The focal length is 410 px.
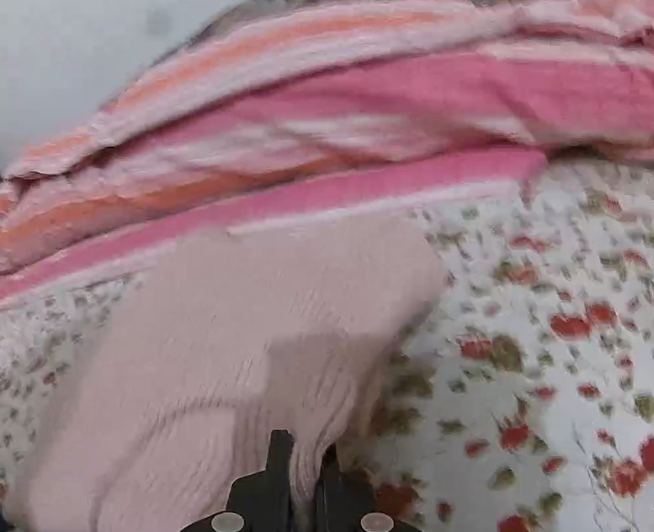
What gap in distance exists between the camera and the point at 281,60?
1.297 feet

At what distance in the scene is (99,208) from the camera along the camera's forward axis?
521 millimetres

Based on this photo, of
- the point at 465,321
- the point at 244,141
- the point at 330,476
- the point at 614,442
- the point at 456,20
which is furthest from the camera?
the point at 244,141

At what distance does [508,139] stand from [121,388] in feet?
1.295

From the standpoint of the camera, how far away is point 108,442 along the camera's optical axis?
5.14 inches

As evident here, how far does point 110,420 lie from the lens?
0.141 m

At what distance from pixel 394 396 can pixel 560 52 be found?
36.9 centimetres

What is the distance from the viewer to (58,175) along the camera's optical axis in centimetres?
53.3

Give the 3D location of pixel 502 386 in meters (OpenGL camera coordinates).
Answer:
(0.080, -0.051, -0.167)

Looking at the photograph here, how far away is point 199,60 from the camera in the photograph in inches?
17.90

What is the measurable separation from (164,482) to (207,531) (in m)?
0.058

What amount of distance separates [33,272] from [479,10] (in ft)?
2.545

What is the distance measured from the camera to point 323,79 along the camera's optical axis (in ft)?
1.284

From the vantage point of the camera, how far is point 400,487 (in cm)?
13.7

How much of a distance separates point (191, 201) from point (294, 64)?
217 mm

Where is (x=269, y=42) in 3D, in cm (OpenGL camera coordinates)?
(-6.0, 25.9, -41.6)

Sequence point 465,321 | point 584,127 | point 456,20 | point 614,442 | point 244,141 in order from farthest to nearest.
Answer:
point 244,141, point 456,20, point 584,127, point 465,321, point 614,442

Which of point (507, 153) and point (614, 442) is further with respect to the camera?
point (507, 153)

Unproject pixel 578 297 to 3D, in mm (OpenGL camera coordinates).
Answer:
(146, -12, -206)

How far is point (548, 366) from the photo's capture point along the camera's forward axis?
0.167 m

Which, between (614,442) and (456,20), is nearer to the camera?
(614,442)

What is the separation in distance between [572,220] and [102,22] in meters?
0.922

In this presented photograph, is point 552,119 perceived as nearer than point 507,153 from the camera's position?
Yes
